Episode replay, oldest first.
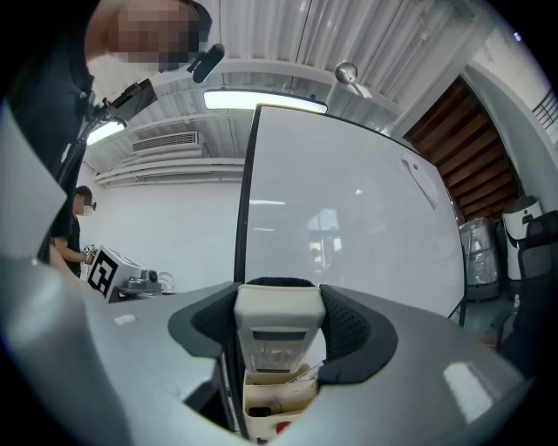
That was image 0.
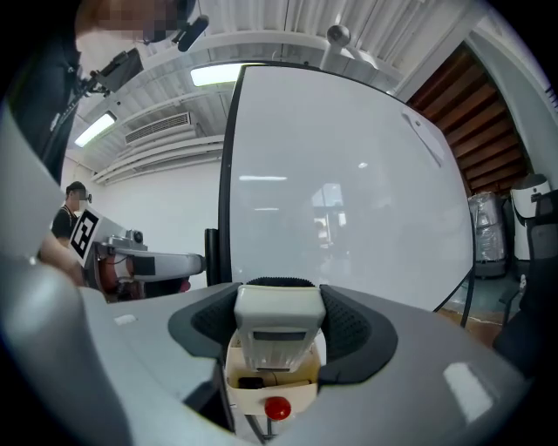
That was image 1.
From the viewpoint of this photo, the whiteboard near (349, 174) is 0.8 ft away.
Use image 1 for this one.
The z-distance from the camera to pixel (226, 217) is 0.7 ft.
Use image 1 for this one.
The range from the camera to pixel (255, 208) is 0.7 ft.
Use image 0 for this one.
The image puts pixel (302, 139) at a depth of 1.2 ft.
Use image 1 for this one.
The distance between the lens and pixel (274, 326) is 0.2 ft.
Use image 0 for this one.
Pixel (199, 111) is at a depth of 4.1 ft.
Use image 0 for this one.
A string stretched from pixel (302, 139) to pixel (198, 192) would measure 7.4 ft.
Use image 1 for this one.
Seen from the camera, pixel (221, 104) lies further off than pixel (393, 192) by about 3.6 ft.
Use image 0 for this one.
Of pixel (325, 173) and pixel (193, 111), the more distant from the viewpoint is pixel (193, 111).
